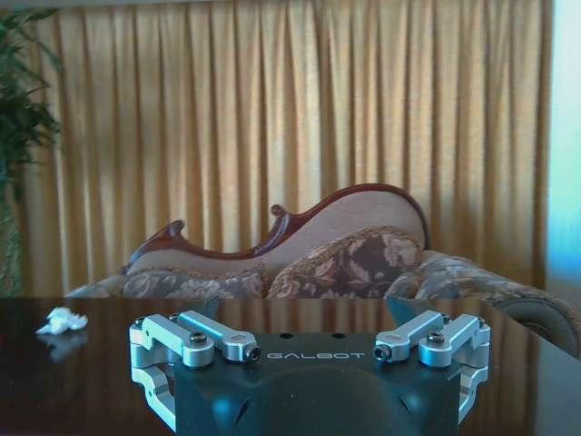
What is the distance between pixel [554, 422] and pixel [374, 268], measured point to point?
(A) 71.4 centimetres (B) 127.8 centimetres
B
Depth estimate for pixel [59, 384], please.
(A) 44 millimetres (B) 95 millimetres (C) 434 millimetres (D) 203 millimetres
C
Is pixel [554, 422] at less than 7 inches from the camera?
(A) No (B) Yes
A
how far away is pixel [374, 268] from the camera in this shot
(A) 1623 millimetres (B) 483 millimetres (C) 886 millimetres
A
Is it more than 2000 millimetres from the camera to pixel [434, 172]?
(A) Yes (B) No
A
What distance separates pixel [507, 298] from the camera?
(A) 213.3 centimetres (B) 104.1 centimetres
B
